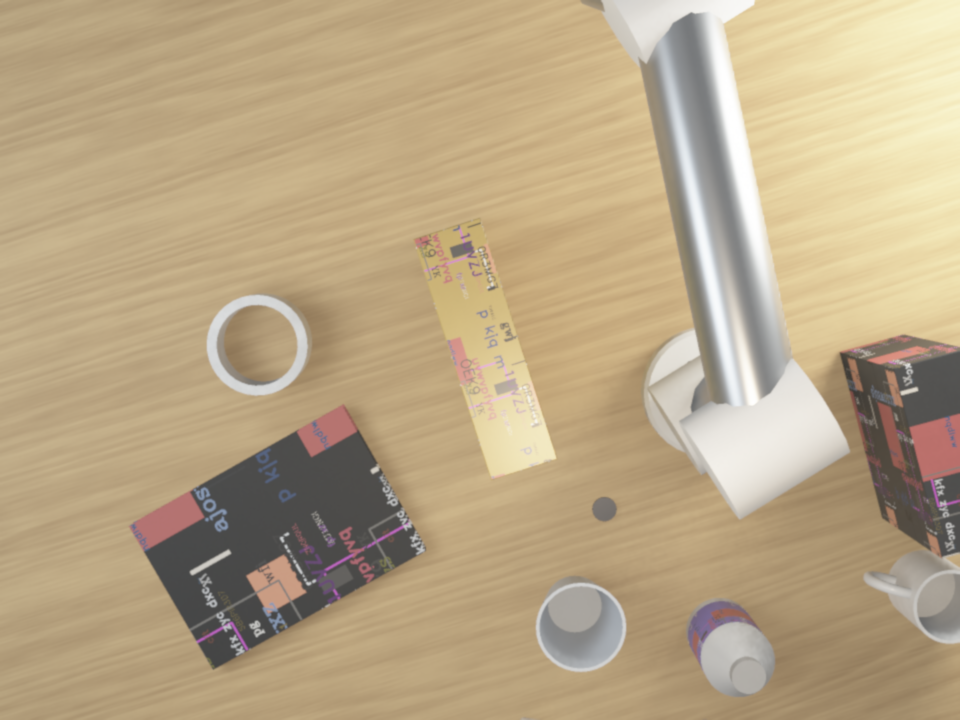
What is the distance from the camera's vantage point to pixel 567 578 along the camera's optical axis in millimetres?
1632

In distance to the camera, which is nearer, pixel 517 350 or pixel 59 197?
pixel 517 350

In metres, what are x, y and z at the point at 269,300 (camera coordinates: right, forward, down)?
(-0.196, 1.584, -0.056)

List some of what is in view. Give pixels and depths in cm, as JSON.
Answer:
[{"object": "bottle", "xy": [730, 647], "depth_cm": 151.5}]

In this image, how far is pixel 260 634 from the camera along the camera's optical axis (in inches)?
64.38

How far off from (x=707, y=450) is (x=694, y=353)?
0.30m

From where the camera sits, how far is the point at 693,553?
5.422ft

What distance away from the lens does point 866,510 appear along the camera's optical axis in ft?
5.42

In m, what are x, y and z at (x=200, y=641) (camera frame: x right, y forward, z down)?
(-0.269, 1.635, 0.271)

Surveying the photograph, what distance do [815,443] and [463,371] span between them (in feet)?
0.92

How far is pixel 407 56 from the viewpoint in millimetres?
1616

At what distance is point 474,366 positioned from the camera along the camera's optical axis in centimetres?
134.3

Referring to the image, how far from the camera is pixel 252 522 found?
1627 mm

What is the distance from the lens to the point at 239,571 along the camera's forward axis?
1.63 meters

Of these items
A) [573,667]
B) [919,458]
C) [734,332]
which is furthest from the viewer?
[573,667]

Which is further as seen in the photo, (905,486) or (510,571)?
(510,571)

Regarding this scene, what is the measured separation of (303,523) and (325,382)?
13.7cm

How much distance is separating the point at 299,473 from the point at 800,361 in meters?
0.49
